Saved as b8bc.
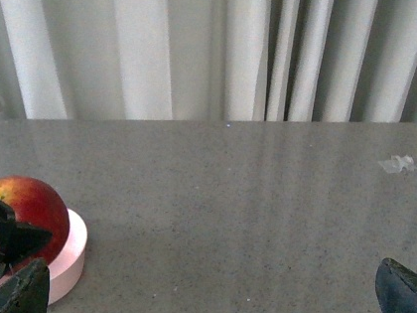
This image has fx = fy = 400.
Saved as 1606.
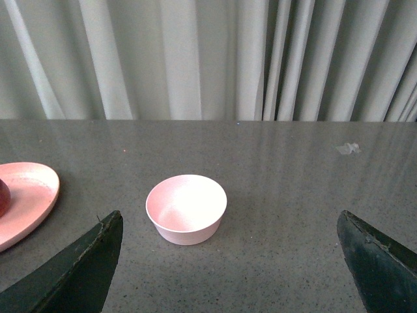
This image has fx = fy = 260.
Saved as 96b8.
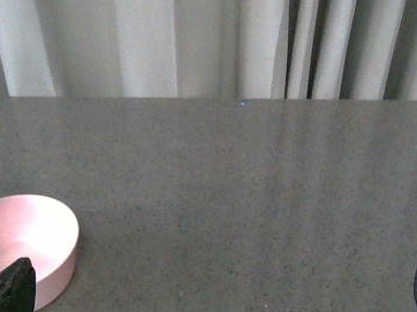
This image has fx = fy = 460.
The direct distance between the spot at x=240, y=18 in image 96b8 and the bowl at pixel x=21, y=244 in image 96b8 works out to 44.2 cm.
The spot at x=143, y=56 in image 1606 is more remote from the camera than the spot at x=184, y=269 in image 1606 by 32.8 cm.
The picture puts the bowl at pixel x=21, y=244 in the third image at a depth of 42.5 cm.
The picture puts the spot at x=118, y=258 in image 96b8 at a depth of 42.3 cm.
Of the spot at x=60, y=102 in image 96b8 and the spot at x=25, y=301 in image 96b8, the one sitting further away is the spot at x=60, y=102 in image 96b8.
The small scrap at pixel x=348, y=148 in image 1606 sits 60.3 cm from the camera.
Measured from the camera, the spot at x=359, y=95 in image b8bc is 72.0 cm away.
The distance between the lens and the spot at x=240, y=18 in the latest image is 67.9 cm.
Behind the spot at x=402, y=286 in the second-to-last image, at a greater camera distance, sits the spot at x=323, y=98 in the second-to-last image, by 61.3 cm.
